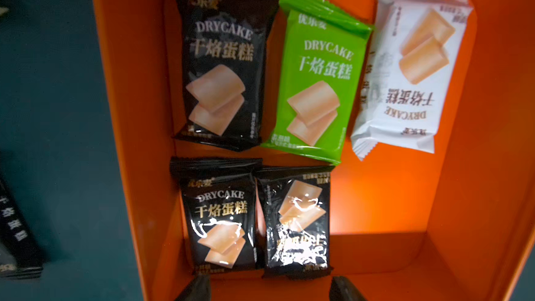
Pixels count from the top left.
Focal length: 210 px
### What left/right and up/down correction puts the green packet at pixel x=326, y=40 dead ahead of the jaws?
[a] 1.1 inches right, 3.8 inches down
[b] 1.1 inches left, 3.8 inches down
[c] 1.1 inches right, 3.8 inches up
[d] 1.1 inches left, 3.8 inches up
c

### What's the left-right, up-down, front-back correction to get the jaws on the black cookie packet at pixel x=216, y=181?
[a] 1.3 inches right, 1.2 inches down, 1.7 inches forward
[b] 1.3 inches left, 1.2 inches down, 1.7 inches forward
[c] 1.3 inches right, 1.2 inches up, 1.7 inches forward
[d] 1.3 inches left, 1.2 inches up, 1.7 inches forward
d

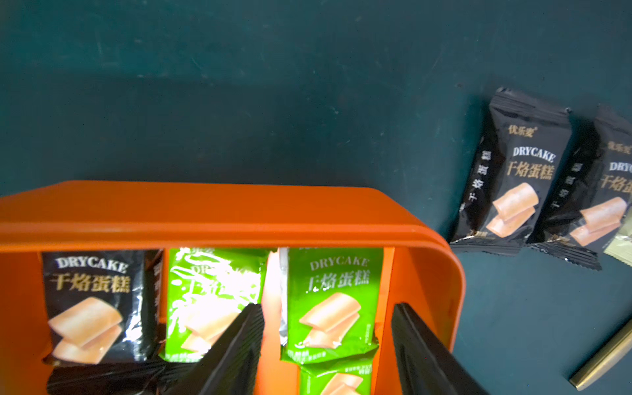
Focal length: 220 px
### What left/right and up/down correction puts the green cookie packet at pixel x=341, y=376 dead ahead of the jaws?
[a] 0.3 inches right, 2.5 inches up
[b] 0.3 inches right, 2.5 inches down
b

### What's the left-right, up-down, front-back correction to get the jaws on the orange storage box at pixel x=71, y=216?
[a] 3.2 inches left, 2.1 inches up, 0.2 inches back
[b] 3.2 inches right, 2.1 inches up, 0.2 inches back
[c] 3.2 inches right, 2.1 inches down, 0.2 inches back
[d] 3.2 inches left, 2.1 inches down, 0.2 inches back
a

